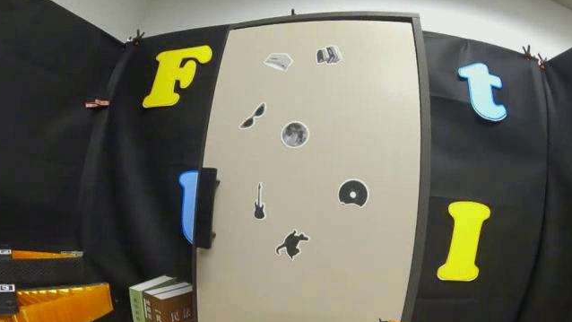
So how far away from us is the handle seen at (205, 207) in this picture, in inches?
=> 16.3 in
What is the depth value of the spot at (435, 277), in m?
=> 0.737 m
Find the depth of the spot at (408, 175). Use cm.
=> 36.2 cm
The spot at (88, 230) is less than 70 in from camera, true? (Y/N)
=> Y
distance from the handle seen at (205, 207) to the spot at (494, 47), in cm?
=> 118.7 cm
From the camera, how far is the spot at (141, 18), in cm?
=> 123.8 cm
